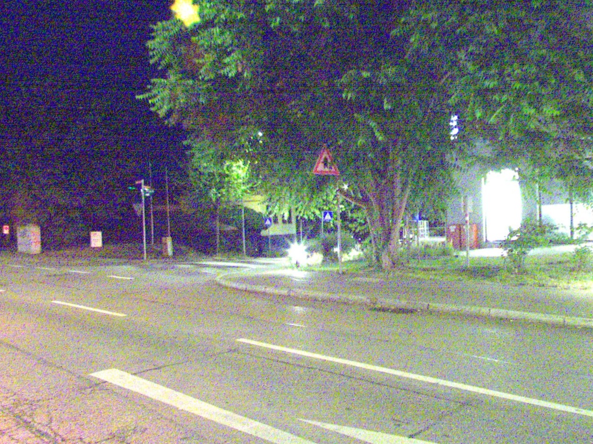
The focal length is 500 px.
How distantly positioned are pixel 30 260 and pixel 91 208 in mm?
5750

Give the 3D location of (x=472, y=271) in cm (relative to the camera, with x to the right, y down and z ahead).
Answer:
(451, 123, 1230)

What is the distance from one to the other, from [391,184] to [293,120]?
12.9ft

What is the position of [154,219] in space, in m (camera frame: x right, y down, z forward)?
(-12.12, -0.20, 44.50)

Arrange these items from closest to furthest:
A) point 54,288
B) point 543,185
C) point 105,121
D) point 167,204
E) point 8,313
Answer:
point 8,313, point 543,185, point 54,288, point 105,121, point 167,204

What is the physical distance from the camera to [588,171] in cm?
971

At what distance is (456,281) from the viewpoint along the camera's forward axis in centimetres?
1037

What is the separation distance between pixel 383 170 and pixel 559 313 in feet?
20.9

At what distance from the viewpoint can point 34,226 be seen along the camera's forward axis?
3108 centimetres

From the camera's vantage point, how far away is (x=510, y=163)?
11515mm

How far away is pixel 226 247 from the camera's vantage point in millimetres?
39184

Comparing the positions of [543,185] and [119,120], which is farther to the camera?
[119,120]

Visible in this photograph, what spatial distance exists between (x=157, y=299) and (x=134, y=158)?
24.4m

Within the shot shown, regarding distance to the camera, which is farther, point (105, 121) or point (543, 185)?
point (105, 121)

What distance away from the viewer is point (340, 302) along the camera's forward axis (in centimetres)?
946

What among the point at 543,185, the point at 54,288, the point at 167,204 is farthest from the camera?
the point at 167,204

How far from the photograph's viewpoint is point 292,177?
42.5 ft

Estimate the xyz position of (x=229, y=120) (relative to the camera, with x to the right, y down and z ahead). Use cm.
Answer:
(-155, -232, 1196)

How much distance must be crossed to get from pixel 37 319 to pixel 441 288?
7.13 m

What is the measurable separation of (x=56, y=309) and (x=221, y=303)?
298 cm

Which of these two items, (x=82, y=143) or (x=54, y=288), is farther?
(x=82, y=143)

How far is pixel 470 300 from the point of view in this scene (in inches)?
322

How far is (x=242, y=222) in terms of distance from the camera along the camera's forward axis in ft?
132
